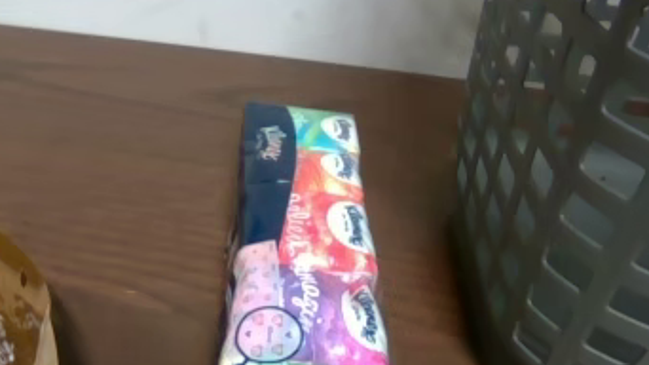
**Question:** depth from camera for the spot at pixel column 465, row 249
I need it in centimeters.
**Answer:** Roughly 37.9 cm.

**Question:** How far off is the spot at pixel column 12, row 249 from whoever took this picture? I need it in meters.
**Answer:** Roughly 0.268 m.

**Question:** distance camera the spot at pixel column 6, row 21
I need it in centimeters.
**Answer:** Roughly 58.0 cm.

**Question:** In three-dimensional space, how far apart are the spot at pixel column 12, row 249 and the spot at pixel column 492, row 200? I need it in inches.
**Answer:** Roughly 9.5 in.

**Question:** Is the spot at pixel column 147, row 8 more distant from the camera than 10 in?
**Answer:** Yes.

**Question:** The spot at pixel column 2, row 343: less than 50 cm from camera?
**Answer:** Yes.

